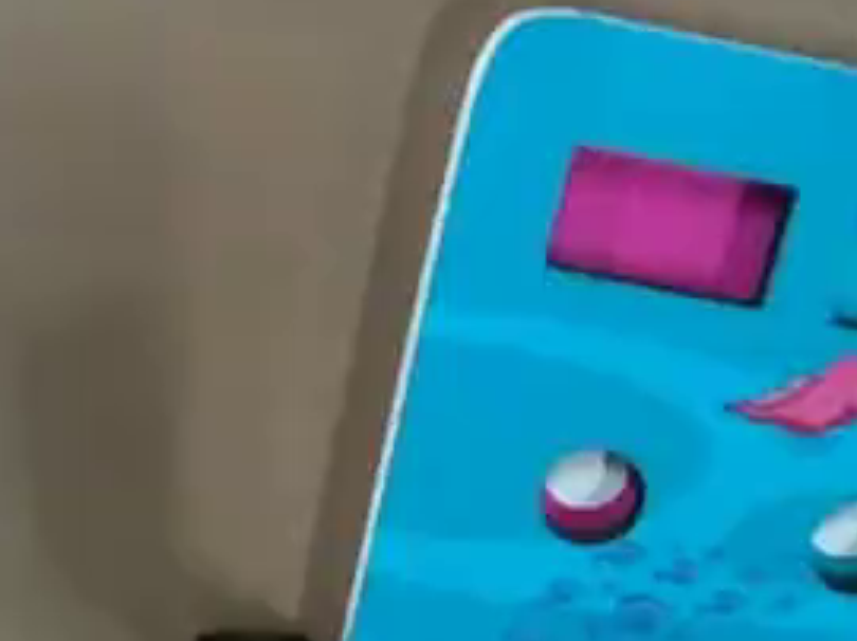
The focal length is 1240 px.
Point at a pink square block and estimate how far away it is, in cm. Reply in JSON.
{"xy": [658, 223], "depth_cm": 13.4}
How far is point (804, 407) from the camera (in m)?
0.137
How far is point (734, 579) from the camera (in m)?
0.144
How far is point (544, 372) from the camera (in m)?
0.136
